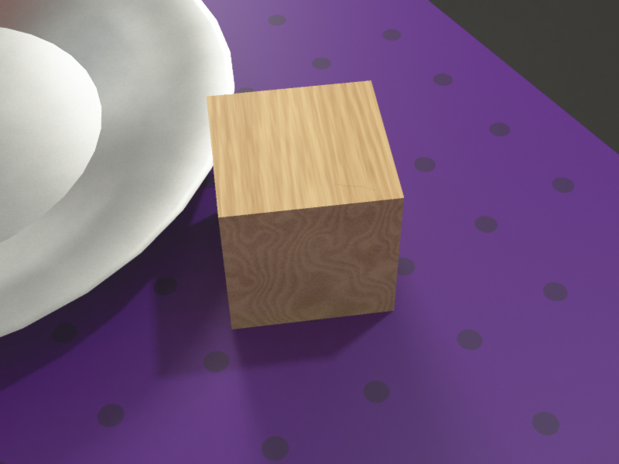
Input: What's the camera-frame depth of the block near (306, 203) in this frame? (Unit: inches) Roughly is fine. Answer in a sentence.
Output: Along the camera's viewing axis, the block near (306, 203) is 11 in out.
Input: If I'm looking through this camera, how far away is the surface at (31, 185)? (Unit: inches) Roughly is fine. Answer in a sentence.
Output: The depth of the surface at (31, 185) is 14 in.
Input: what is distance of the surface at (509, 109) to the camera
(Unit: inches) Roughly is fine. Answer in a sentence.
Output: The scene depth at the surface at (509, 109) is 15 in.
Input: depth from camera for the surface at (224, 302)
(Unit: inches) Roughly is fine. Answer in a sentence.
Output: The surface at (224, 302) appears at a camera distance of 12 in.
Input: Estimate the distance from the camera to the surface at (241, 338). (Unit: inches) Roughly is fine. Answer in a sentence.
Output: The depth of the surface at (241, 338) is 12 in.
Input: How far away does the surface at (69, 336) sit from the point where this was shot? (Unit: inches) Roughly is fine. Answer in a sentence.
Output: The surface at (69, 336) lies at roughly 12 in from the camera.
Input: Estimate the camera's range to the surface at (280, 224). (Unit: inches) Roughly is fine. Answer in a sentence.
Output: The z-distance from the camera to the surface at (280, 224) is 11 in.
